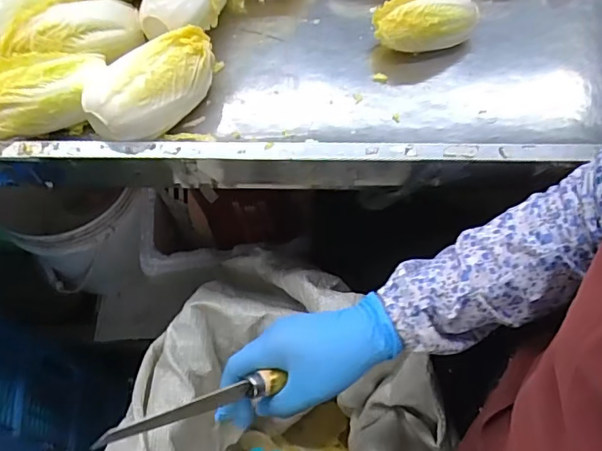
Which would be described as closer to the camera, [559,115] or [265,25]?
[559,115]

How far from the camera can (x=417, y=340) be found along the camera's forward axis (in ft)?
1.269

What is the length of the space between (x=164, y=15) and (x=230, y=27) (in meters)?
0.096

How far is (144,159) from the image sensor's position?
474mm

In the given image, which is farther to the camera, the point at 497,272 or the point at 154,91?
the point at 154,91

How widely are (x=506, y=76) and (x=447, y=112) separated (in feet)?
0.278

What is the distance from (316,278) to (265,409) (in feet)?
0.743

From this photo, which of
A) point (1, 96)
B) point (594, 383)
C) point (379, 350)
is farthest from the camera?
point (1, 96)

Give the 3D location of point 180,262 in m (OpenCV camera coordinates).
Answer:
(-0.192, 0.059, 0.829)

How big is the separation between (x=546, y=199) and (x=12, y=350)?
88.4 centimetres

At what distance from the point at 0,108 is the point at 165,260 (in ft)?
1.284

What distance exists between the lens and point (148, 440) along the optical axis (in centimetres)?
56.0

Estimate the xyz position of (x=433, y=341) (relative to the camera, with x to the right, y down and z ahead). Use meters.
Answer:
(0.100, 0.087, 0.386)

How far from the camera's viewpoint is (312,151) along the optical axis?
1.525ft

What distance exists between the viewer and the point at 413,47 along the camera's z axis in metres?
0.552

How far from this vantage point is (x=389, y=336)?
38.7 centimetres

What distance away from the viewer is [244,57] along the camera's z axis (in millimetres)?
578

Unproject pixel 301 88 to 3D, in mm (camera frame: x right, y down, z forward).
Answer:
(1, -144, 546)

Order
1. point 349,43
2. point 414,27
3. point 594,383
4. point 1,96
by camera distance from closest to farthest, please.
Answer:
1. point 594,383
2. point 1,96
3. point 414,27
4. point 349,43

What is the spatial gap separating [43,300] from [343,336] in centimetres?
91.0

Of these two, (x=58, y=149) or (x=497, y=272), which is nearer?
(x=497, y=272)

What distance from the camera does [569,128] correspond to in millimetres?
503

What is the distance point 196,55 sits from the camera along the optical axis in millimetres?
503
